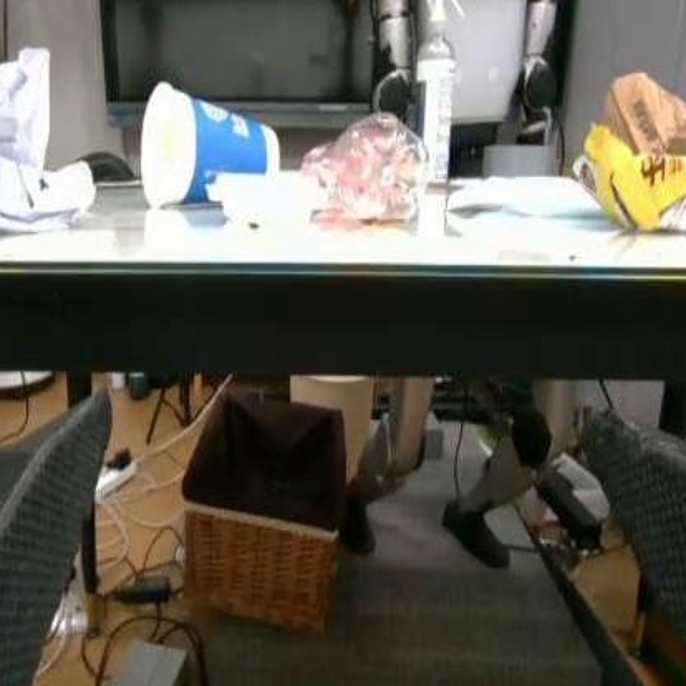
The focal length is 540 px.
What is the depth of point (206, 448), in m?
1.168
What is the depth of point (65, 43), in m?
2.470
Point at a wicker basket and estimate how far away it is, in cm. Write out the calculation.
Position in the image: (254, 567)
Edge pixels: (187, 554), (330, 583)
Size in the image = √((330 − 187)² + (583 − 554)²) = 146 px
Real size ≈ 28.9 cm
Distance from the camera = focal length × real size ÷ size in the image = 540 × 28.9 ÷ 146 = 106.9 cm
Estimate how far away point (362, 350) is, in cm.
27.2
